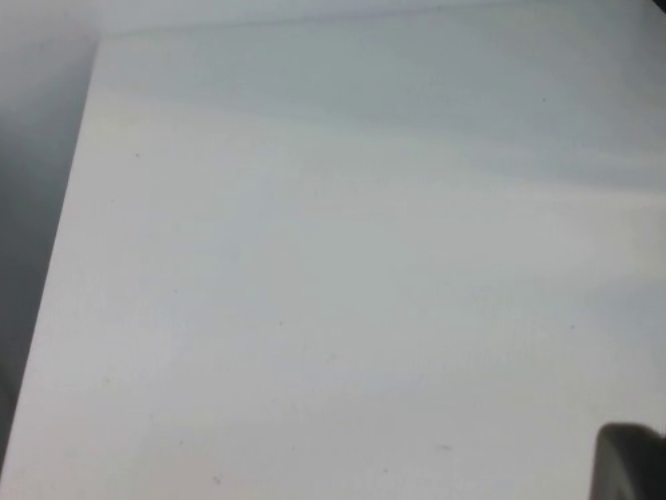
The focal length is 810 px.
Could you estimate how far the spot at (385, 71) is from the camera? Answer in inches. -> That's 20.2 inches.
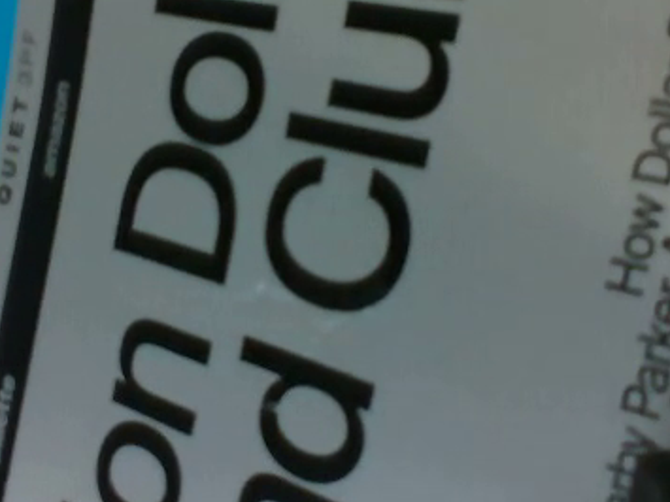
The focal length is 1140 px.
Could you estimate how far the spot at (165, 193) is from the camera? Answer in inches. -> That's 6.3 inches.
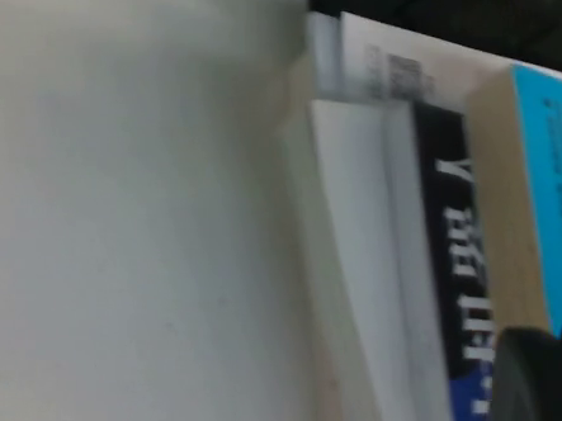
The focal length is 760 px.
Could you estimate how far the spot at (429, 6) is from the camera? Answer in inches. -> That's 13.4 inches.
